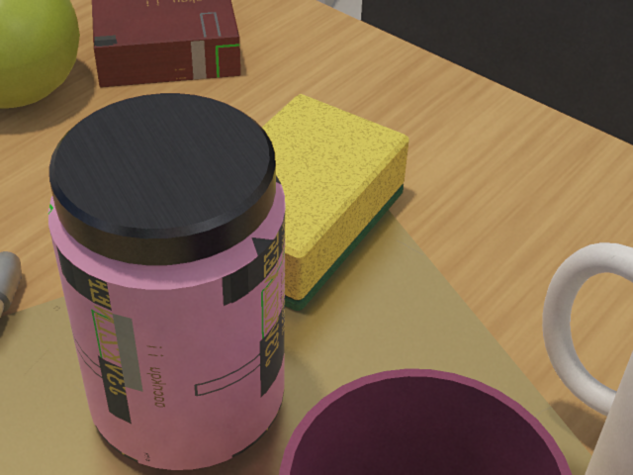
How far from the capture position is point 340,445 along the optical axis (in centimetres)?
31.7

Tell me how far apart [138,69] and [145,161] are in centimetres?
24.3

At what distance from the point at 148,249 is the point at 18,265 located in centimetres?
16.0

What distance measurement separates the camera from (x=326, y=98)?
53.7 centimetres

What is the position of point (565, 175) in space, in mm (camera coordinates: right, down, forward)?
(124, -31, 496)

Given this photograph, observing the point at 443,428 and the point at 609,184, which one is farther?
the point at 609,184

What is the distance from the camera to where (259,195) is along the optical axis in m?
0.297

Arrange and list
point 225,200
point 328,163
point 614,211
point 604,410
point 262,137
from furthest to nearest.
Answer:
point 614,211
point 328,163
point 604,410
point 262,137
point 225,200

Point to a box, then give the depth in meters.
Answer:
(164, 41), 0.526 meters

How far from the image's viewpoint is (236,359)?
0.328m

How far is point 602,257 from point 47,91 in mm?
307

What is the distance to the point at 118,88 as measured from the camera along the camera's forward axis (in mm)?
538

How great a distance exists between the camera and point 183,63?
0.537 meters

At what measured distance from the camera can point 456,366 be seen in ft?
1.331

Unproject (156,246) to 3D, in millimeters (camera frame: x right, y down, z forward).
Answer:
(-46, 3, 286)

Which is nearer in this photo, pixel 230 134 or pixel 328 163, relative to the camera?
pixel 230 134

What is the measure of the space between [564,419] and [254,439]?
122 mm

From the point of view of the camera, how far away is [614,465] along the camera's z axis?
0.328m
